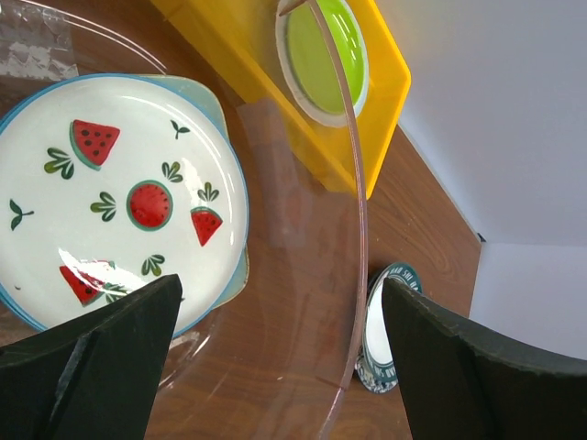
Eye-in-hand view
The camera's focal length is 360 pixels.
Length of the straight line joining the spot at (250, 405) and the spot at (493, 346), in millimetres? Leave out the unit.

406

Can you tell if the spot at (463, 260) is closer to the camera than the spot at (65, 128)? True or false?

False

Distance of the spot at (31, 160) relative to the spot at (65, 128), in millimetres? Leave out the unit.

31

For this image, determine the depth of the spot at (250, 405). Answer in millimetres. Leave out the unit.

421

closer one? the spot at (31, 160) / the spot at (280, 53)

spot at (31, 160)

